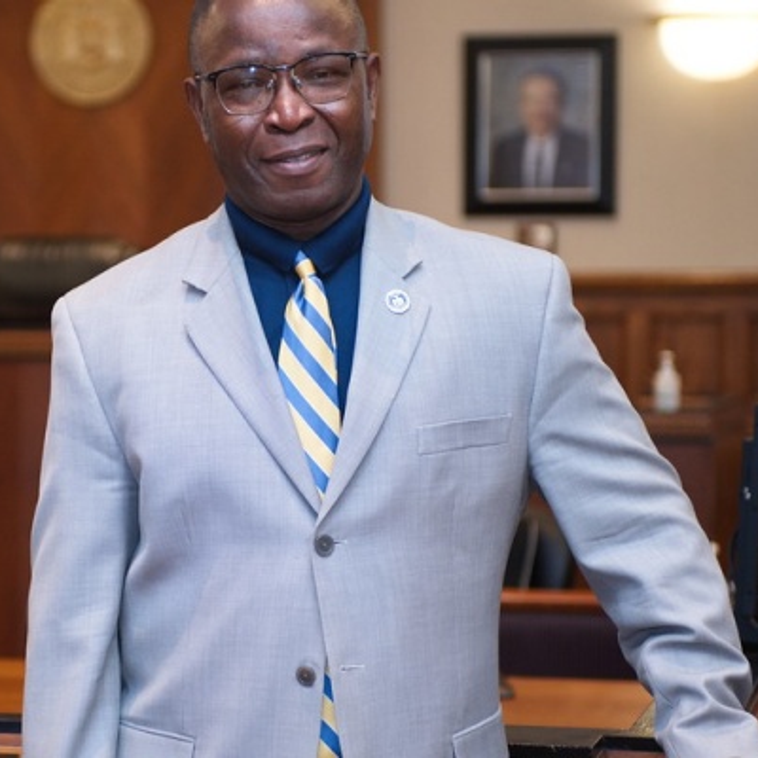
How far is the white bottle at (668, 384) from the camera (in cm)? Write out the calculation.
Edges: (667, 349), (666, 412)
Actual size ≈ 21.4 cm
Size in the image = √((667 - 666)² + (412 - 349)²) = 63 px
Focal length ≈ 1880 px
Depth = focal length · actual size / size in the image = 1880 · 21.4 / 63 = 638.6 cm
